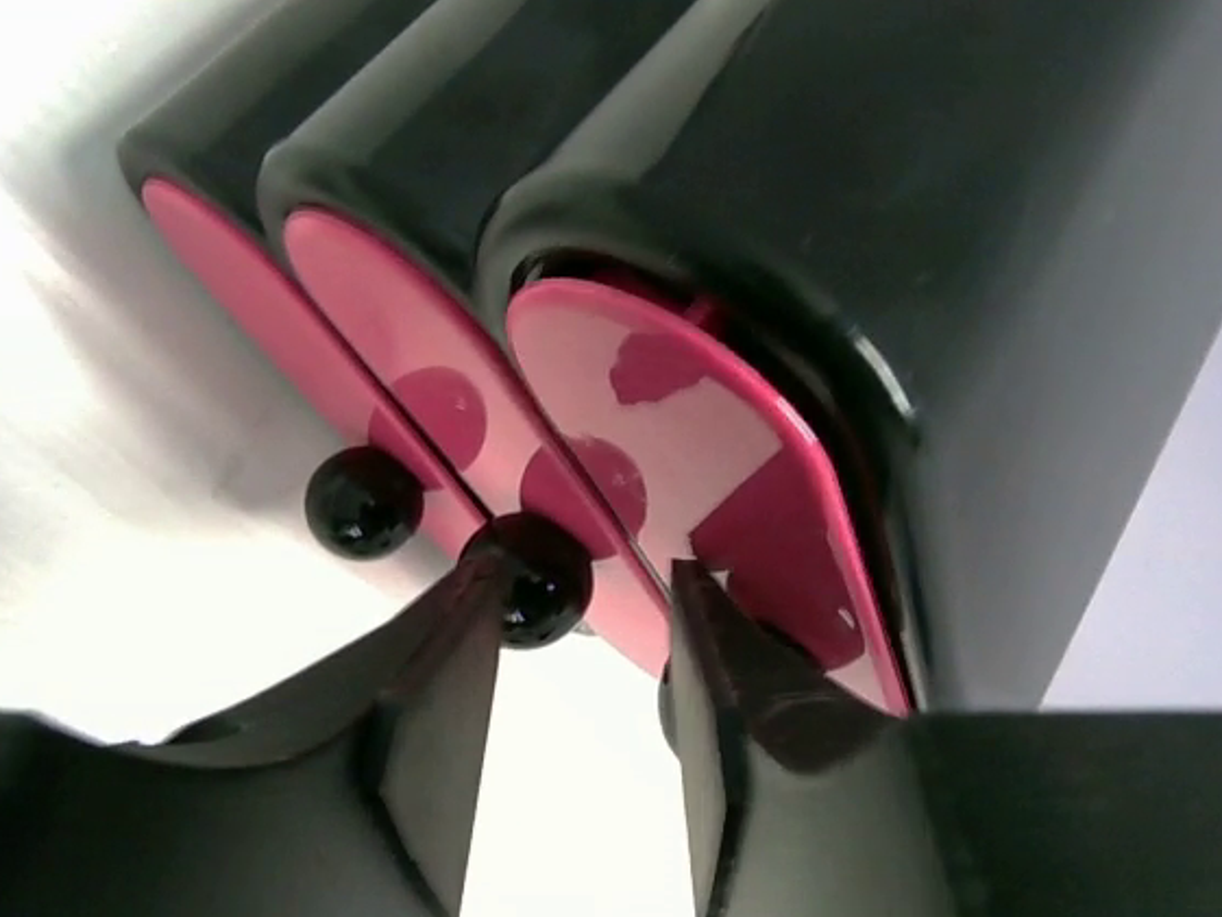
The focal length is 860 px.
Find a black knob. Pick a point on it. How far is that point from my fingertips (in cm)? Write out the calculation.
Where the fingertips would meet: at (582, 577), depth ≈ 14.9 cm
Black knob: at (360, 493), depth ≈ 21.2 cm
Ahead = object depth - fingertip depth = 21.2 - 14.9 = 6.3 cm
Right of the fingertips ≈ -5.7 cm
Down from the fingertips ≈ -1.4 cm
Total distance = √(ahead² + right² + down²) = √(6.3² + (-5.7)² + (-1.4)²) = 8.6 cm
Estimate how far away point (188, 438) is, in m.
0.22
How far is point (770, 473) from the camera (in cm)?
10.2
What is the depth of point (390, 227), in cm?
11.4
